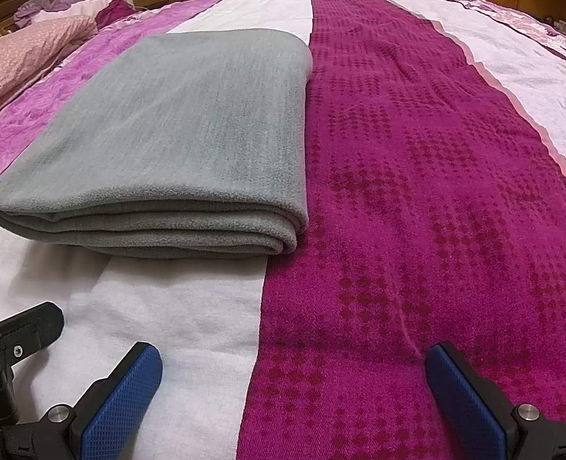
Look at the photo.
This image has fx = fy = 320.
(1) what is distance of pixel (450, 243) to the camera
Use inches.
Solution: Looks like 4.5 in.
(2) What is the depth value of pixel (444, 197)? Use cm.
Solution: Approximately 13.1 cm.
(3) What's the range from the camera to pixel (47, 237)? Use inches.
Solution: It's about 4.8 in away.
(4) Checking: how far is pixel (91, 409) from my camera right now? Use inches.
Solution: The depth is 2.4 in.
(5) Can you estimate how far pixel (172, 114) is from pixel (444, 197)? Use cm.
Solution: 13.3 cm
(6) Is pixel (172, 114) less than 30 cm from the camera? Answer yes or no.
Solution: Yes.
